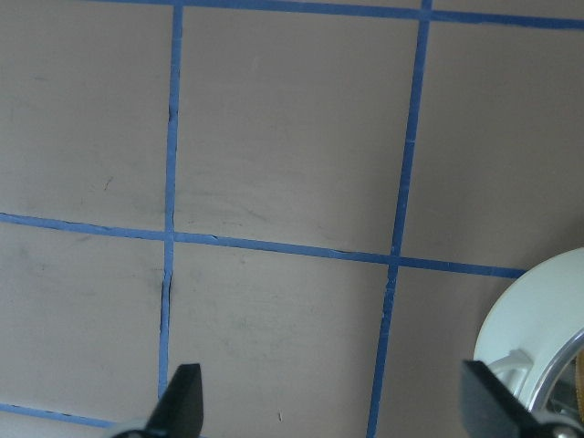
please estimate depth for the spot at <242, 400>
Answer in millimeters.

About 477 mm

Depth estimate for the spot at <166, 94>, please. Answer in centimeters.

About 43.4 cm

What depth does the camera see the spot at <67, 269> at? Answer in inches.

About 18.7 in

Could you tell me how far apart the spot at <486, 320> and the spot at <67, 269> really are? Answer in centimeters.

About 44.8 cm

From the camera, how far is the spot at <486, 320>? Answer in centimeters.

About 40.4 cm

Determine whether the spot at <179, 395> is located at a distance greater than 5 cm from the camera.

Yes

